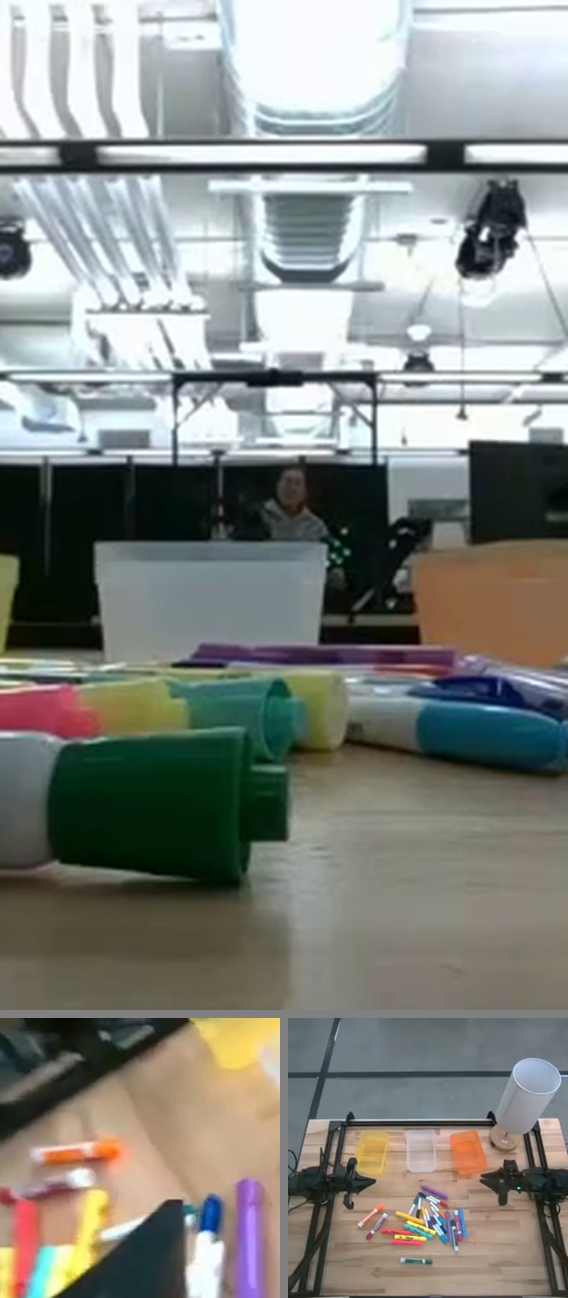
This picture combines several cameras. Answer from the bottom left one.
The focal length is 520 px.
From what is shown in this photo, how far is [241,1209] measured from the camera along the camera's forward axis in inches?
14.26

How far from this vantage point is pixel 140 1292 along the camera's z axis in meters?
0.069

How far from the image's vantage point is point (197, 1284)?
0.331m

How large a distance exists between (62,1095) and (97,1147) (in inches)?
7.85

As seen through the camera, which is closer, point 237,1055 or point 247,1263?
point 247,1263

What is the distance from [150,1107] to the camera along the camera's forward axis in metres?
0.568

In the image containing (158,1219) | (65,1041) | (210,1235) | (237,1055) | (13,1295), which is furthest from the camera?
(65,1041)

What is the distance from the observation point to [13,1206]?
22.03 inches

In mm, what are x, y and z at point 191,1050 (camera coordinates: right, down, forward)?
(64, -131, 624)

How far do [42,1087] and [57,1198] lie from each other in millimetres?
253

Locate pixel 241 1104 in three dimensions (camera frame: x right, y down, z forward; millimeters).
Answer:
(95, -50, 477)

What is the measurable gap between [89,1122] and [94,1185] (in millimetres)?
132

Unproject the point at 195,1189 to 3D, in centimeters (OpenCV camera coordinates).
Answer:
(4.5, 2.5, 41.9)

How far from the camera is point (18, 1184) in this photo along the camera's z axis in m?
0.596

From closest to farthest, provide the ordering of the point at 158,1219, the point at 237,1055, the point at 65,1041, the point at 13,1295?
the point at 158,1219 → the point at 13,1295 → the point at 237,1055 → the point at 65,1041

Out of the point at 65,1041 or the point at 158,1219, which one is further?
the point at 65,1041

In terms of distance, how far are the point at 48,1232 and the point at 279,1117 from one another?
0.759 feet

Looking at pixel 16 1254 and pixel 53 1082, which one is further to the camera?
pixel 53 1082

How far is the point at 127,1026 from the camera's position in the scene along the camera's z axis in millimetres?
721

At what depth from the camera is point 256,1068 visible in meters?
0.511

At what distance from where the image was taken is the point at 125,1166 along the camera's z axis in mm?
501

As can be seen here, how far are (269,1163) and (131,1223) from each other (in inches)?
4.68

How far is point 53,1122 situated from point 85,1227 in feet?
0.883
